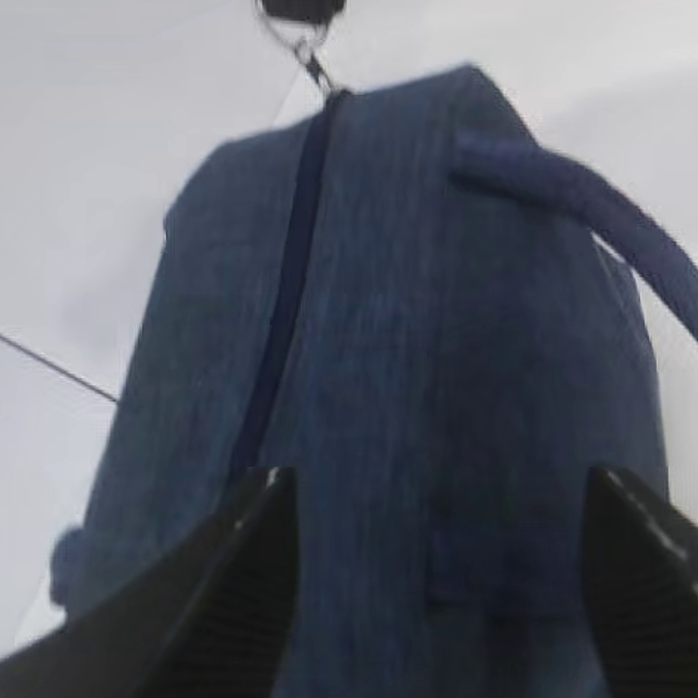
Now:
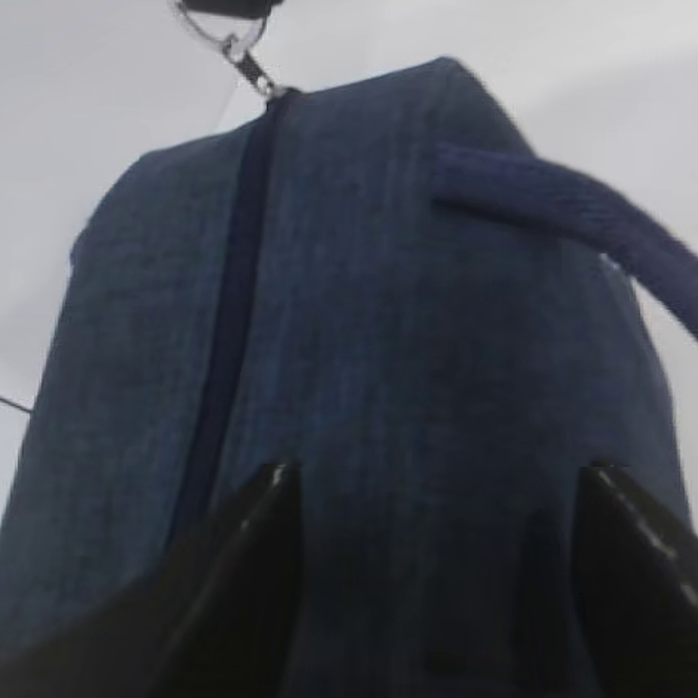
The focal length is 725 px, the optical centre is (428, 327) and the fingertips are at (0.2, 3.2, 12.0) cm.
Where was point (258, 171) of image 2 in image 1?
[316, 154]
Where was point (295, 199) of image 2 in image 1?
[344, 178]
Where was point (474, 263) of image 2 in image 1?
[482, 235]
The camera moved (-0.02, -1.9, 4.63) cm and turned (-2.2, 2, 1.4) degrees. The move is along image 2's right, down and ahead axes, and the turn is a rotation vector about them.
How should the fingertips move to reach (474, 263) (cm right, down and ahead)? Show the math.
Same point in image 1: (482, 235)
Lens distortion: small
Corrected for the turn = (482, 235) rotated by (2.2, -2, -1.4) degrees = (454, 206)
Disparity in y = 206 - 263 = -57 px
Pixels from centre = 206 - 327 = -121 px
Depth = (focal length * move down - pixels from centre * move ahead) / disparity = (725 * (-1.9) - (-121) * 4.63) / (-57) = (-1377.5 - (-560.23)) / (-57) = -817.27 / (-57) = 14.3 cm
Right of the camera = (x - centre x) * depth / focal length = (474 - 428) * 14.3 / 725 = 0.9 cm
Down from the camera = (y - centre y) * depth / focal length = (263 - 327) * 14.3 / 725 = -1.3 cm
From the fingertips = (right, down, depth) - fingertips = (0.9, -1.3, 14.3) - (0.2, 3.2, 12.0) = (0.7, -4.5, 2.3) cm
Between the fingers? no
